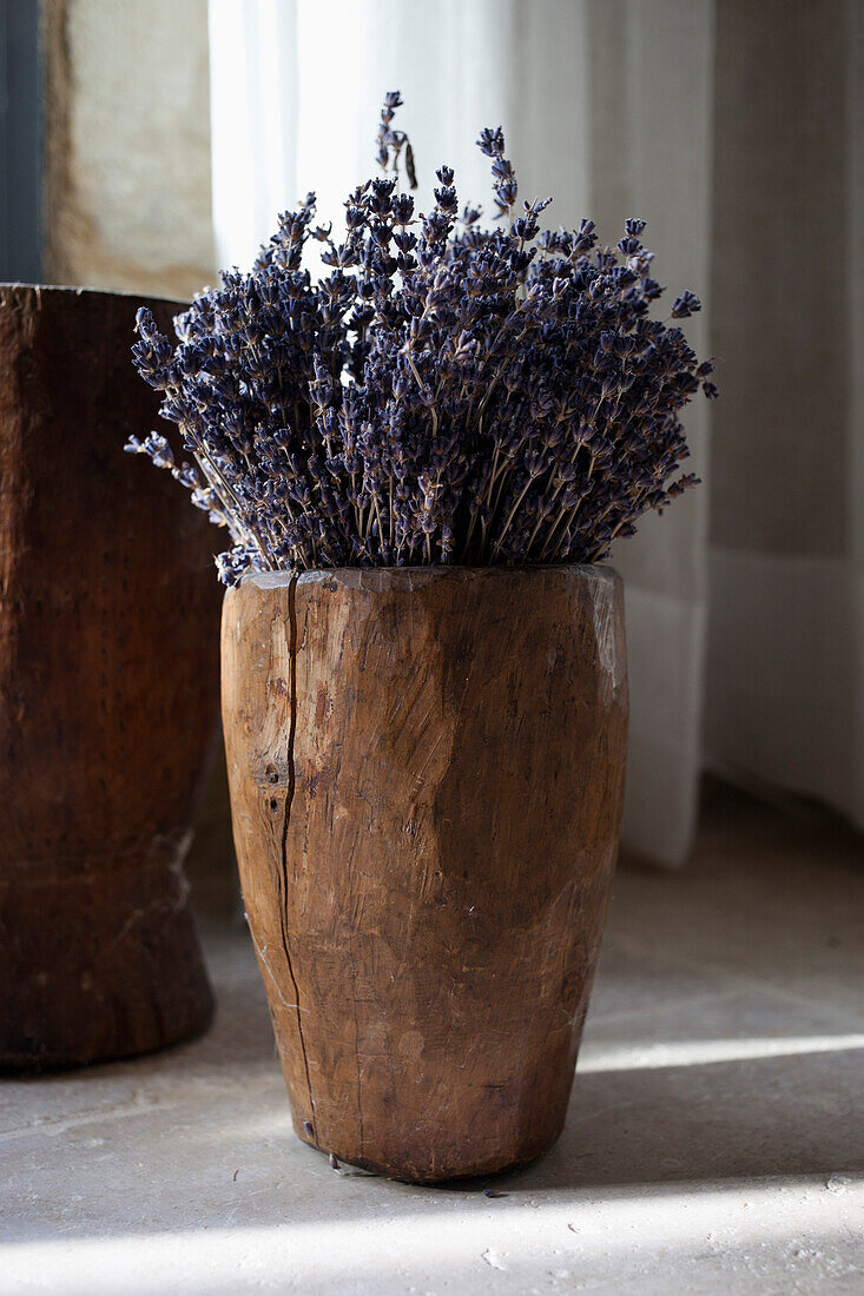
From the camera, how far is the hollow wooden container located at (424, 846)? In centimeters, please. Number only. 79.3
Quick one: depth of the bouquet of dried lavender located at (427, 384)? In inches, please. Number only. 30.3
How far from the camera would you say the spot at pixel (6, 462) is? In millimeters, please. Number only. 942
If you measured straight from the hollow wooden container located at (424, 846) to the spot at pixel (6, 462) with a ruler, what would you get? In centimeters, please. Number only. 31.2
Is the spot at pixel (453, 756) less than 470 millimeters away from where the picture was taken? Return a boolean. false
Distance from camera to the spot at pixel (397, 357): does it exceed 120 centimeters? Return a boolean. false
